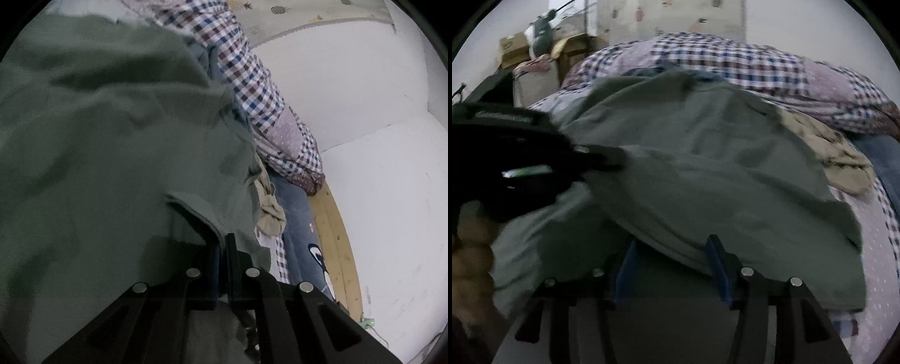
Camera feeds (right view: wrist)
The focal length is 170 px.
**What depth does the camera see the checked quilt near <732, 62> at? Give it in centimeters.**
48.2 centimeters.

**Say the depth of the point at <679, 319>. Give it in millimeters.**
92 millimeters.

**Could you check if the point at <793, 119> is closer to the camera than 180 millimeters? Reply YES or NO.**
NO

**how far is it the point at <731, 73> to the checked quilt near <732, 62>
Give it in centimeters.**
Just about 5.0 centimeters.

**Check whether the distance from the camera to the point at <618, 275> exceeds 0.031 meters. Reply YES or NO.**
YES

